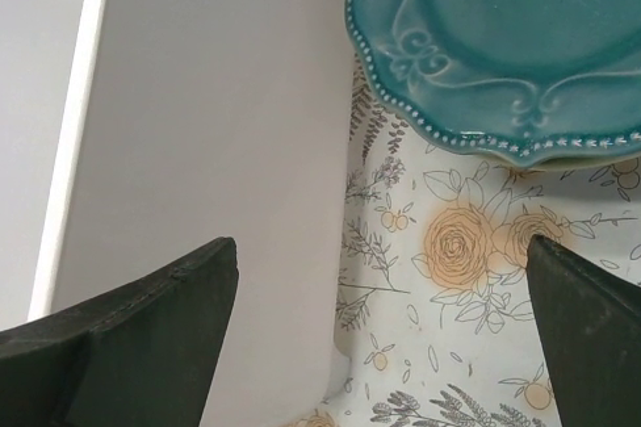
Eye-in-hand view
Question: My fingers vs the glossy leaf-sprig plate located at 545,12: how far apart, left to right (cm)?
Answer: 6.1 centimetres right.

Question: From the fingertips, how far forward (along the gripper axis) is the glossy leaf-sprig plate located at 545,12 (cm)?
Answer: 9.2 centimetres.

